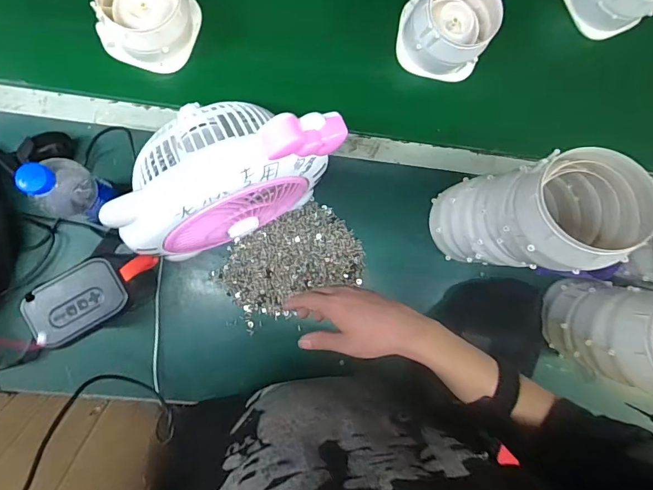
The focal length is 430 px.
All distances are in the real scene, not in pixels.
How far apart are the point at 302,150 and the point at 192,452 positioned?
38.0 cm

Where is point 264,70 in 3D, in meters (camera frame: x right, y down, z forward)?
(-0.148, -0.415, 0.975)

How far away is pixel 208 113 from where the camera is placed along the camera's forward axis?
44.4 centimetres

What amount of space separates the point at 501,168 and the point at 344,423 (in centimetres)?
51.2

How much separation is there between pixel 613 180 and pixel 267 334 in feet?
1.554

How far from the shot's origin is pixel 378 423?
1.296ft

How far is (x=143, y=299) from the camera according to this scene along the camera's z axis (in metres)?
0.613

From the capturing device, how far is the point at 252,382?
64.1 cm

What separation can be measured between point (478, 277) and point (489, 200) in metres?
0.198

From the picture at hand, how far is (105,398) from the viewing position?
617mm

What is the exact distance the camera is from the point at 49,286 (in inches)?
18.41

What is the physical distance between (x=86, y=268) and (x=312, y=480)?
334 mm

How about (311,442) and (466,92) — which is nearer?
(311,442)

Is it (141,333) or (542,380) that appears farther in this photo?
(542,380)

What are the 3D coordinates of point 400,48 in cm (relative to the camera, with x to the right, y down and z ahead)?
(11.9, -32.4, 69.1)

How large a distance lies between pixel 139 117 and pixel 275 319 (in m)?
0.363

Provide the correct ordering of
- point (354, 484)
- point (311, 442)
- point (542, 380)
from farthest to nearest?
point (542, 380), point (311, 442), point (354, 484)

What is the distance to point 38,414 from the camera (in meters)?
0.576

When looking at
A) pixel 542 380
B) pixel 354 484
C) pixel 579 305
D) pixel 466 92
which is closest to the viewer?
pixel 354 484

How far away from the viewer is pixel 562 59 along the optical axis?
0.835 m

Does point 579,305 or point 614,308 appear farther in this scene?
point 579,305

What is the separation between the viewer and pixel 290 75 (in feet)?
3.260

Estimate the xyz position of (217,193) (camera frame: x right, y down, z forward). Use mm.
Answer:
(-109, -51, 416)
